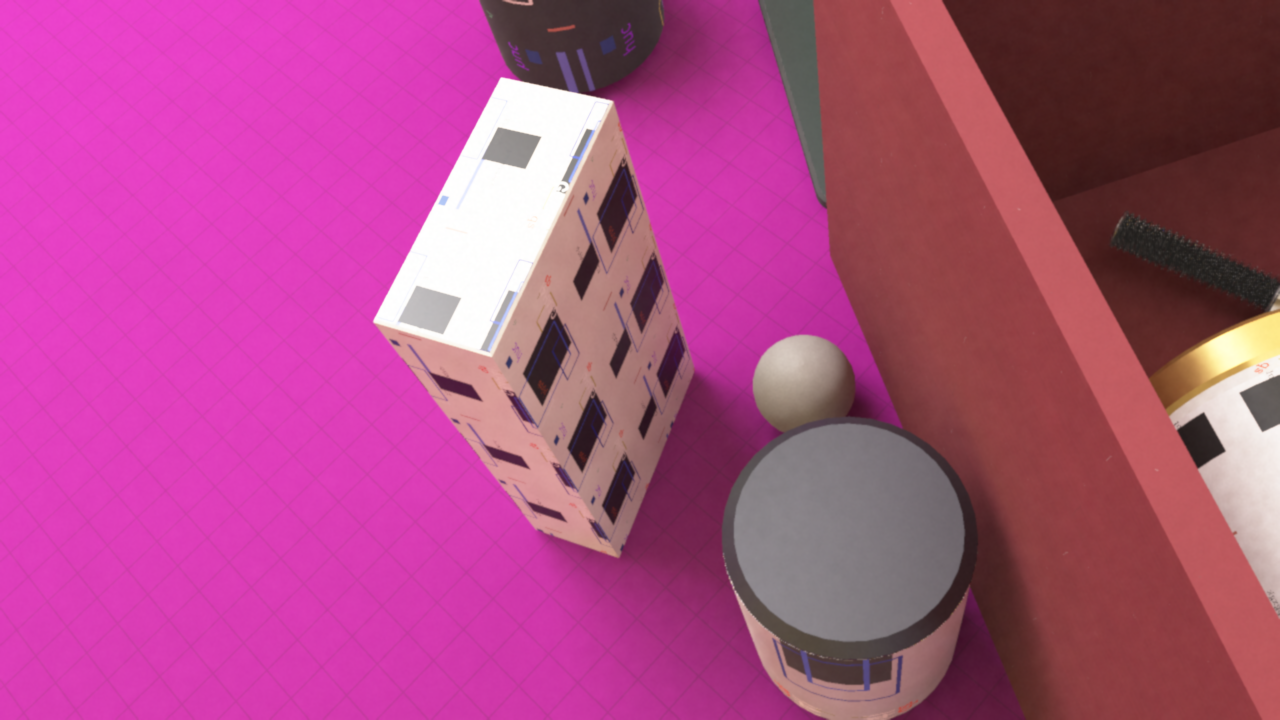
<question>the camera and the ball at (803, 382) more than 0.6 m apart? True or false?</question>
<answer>False.</answer>
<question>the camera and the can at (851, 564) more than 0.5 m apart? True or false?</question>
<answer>False.</answer>
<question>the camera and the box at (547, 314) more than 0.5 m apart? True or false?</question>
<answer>False.</answer>
